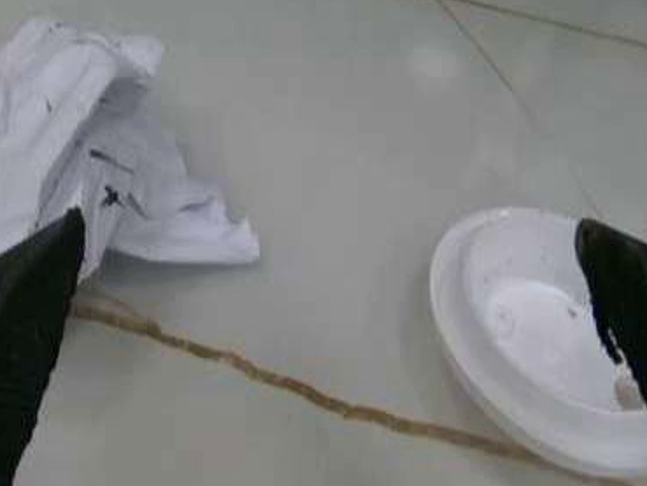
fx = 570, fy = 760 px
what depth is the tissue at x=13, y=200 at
165 mm
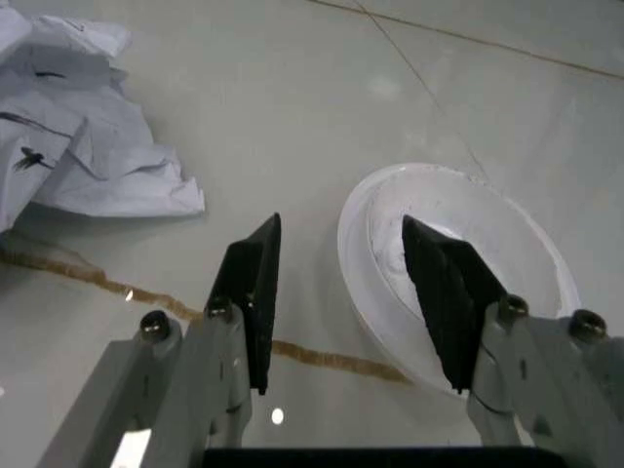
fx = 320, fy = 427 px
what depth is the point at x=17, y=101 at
113 mm
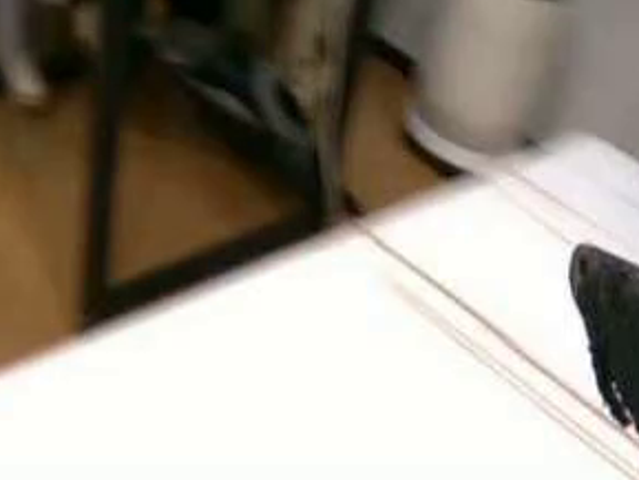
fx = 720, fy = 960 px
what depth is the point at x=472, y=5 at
2227 mm
